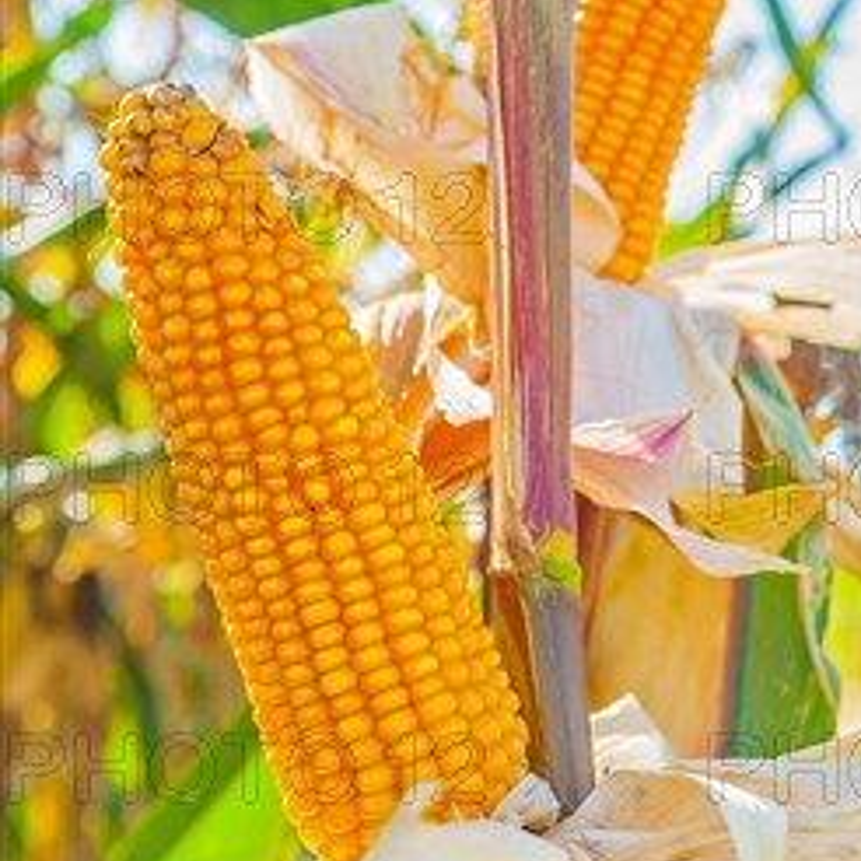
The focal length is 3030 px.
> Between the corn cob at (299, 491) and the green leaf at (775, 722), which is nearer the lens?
The corn cob.
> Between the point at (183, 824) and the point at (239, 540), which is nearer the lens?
The point at (239, 540).
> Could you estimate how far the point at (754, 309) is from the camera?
0.860 m.
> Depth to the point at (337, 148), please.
0.819 m.
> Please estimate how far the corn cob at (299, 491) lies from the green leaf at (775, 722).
0.232 m.
